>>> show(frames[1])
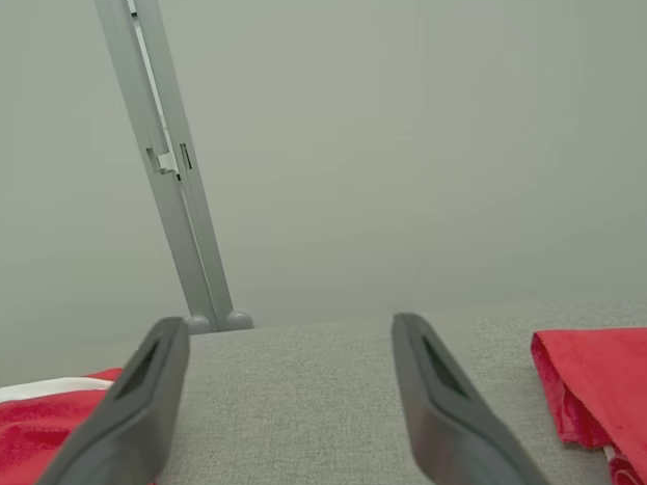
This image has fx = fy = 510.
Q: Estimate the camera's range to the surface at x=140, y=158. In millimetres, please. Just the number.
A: 711
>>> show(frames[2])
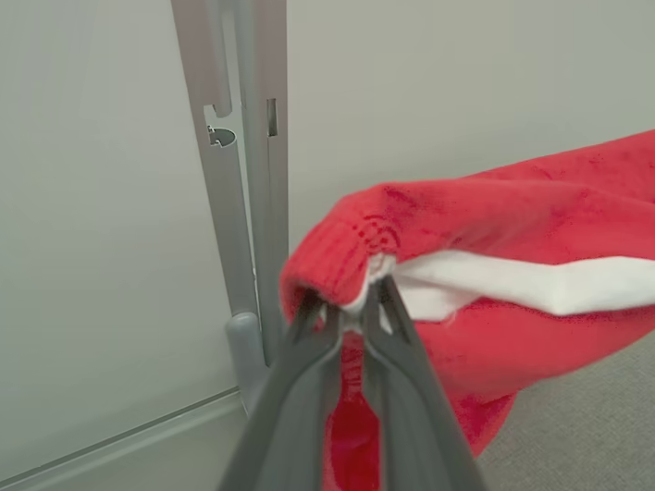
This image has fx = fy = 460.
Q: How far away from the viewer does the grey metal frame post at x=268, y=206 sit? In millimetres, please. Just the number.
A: 425
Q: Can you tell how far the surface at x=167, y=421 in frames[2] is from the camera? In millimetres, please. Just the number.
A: 570
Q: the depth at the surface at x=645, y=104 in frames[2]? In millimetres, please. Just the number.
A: 546
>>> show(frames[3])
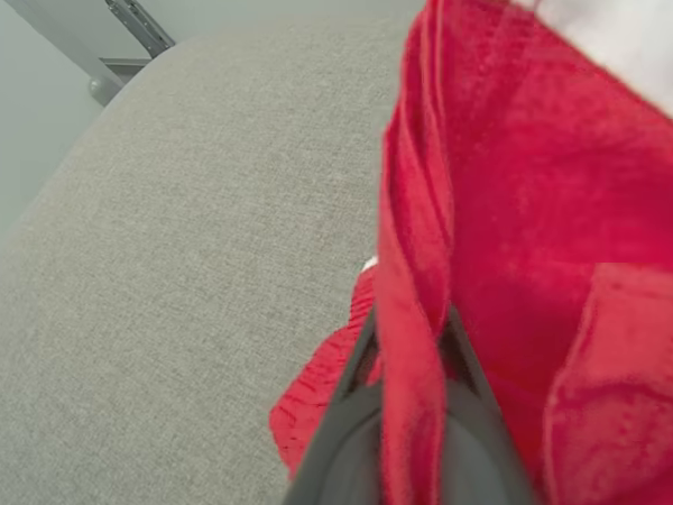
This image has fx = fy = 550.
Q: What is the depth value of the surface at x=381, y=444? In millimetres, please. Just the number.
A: 73
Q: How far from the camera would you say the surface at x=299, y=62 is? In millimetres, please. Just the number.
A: 373
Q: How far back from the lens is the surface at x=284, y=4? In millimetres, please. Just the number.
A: 863
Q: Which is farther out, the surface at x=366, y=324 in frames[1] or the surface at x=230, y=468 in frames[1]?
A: surface at x=366, y=324 in frames[1]
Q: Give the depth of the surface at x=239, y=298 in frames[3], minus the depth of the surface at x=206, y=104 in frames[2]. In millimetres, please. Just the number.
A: -70
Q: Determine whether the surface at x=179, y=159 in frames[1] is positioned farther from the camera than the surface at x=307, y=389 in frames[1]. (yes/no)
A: Yes
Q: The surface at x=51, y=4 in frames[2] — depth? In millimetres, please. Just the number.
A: 263
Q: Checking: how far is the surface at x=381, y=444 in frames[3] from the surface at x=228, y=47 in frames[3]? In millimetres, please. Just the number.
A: 432
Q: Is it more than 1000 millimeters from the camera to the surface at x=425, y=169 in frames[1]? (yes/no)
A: No
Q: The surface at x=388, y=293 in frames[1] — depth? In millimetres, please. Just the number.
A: 757
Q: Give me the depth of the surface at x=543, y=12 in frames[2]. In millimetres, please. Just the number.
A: 400
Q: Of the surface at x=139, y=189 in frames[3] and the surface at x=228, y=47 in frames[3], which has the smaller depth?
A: surface at x=139, y=189 in frames[3]
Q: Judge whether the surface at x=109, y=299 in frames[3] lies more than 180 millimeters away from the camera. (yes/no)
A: Yes
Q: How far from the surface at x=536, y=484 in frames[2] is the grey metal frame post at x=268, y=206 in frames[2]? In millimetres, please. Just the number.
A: 311
